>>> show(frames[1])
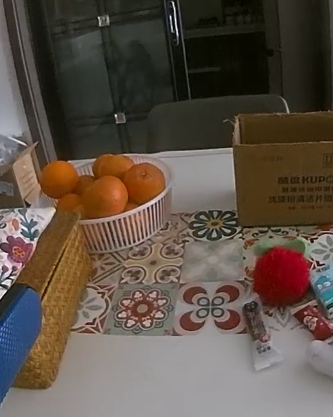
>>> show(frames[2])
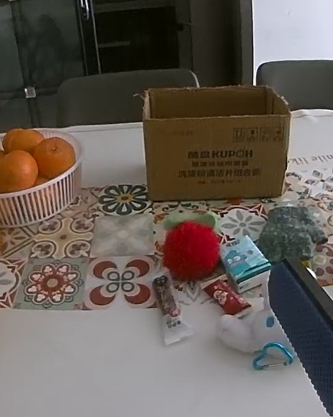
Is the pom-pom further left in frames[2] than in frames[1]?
yes
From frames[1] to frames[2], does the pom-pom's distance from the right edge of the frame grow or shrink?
grow
